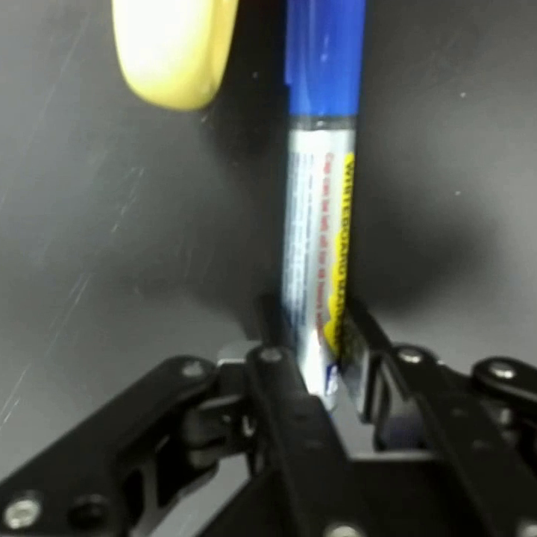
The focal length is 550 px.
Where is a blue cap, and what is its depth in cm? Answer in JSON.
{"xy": [325, 21], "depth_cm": 13.0}
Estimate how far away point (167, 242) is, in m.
0.168
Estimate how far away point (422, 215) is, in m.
0.161
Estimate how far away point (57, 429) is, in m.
0.191
